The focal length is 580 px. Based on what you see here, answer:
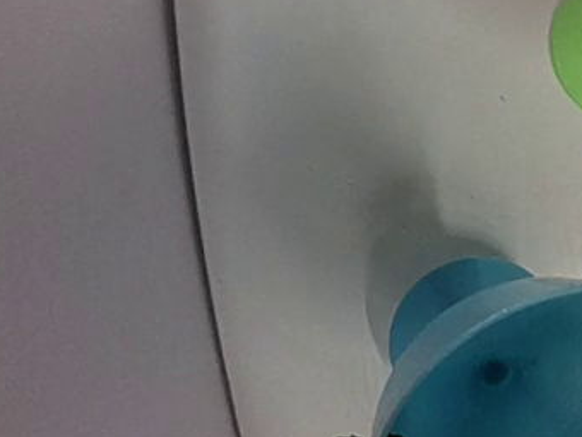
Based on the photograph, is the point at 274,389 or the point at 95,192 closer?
the point at 95,192

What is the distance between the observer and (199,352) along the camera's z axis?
276mm

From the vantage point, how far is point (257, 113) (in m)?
0.28

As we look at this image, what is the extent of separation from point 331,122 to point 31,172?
14.6cm

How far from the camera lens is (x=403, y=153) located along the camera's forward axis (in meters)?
0.27

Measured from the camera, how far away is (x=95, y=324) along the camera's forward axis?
0.654ft

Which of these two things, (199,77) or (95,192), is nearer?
(95,192)

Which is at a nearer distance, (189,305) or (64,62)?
(64,62)

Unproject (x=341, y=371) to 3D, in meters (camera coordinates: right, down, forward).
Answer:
(0.023, 0.074, 0.277)

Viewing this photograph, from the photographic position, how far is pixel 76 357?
7.27 inches

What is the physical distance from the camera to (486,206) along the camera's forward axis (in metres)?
0.26

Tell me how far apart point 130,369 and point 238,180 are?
111 mm

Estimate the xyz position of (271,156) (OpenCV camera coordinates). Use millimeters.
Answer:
(-10, -30, 282)

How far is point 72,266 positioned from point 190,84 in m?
0.13

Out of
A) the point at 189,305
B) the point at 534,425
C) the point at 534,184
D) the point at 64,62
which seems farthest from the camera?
the point at 189,305

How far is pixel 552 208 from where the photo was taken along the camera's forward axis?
254mm

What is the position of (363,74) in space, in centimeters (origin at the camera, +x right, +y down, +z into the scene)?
(3.4, -6.9, 27.1)

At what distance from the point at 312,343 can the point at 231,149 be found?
0.10m

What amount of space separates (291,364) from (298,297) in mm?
34

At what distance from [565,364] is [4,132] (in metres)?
0.18

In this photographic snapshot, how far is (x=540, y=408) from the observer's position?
0.461 ft

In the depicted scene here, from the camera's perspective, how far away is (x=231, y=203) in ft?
0.94

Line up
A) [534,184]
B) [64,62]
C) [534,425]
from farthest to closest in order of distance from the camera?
1. [534,184]
2. [64,62]
3. [534,425]
